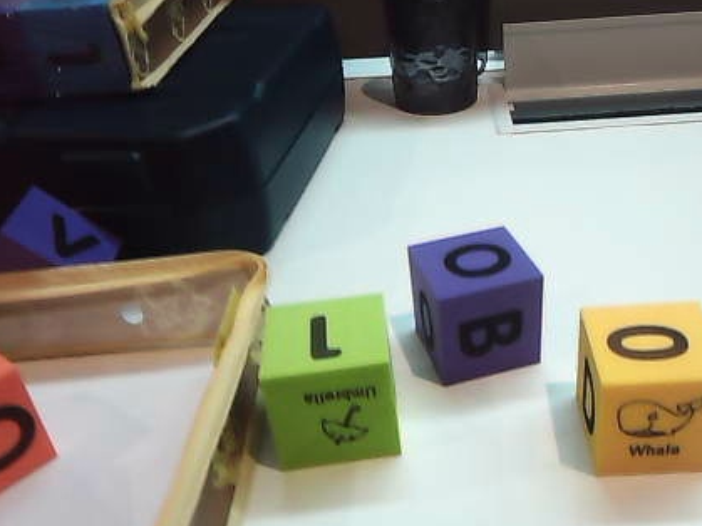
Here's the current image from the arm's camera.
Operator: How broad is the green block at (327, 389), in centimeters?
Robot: approx. 4.9 centimeters
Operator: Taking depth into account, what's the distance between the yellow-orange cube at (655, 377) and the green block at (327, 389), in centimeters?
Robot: approx. 12.5 centimeters
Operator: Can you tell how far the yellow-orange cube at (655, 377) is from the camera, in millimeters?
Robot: approx. 281 millimeters
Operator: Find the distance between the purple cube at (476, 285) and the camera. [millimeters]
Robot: approx. 337 millimeters
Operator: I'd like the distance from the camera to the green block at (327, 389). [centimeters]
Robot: approx. 29.6 centimeters
